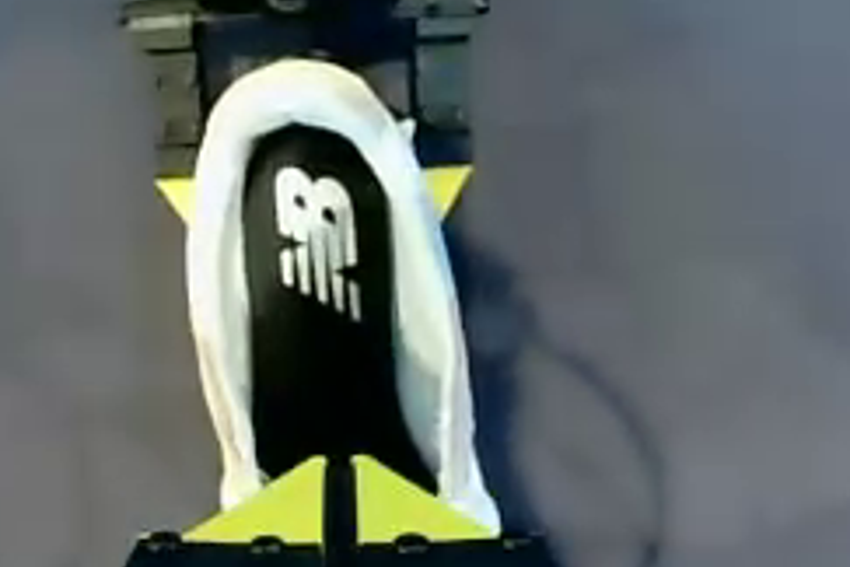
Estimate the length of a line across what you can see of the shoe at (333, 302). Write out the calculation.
Physical size ≈ 8.8 cm
Endpoints: (195, 326), (453, 282)
Size in pixels = √((453 − 195)² + (326 − 282)²) = 262 px
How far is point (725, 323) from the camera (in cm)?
31.1
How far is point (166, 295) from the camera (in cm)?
32.5
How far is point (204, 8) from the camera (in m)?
0.263
